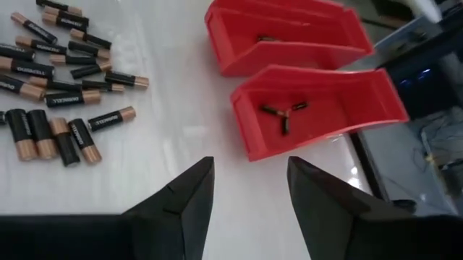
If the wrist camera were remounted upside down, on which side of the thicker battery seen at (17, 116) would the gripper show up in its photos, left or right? Left
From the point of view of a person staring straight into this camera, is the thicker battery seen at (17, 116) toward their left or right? Right
